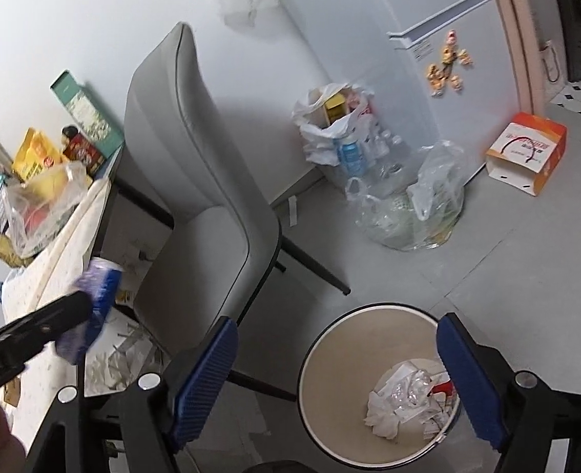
How far from the camera would you say the surface at (482, 64) is?
A: 70.0 centimetres B: 119.2 centimetres
Answer: A: 70.0 centimetres
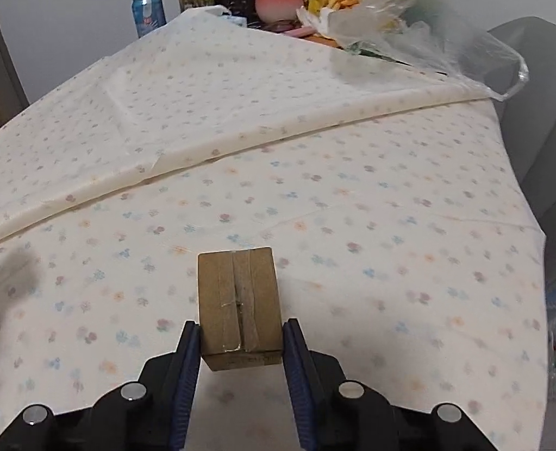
How far from the camera would you say the surface at (173, 56) is?
A: 41.3 centimetres B: 26.8 centimetres C: 17.4 centimetres
Answer: A: 41.3 centimetres
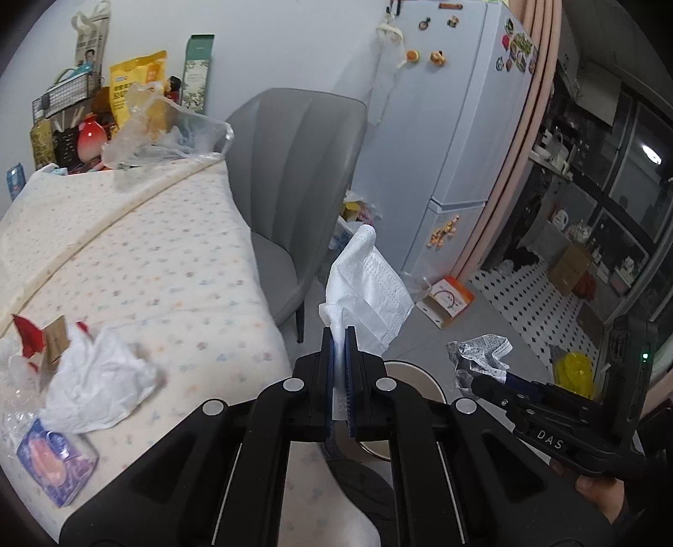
How far from the camera would you say the surface at (181, 274) is?
A: 23.6 centimetres B: 48.1 centimetres
Answer: A: 23.6 centimetres
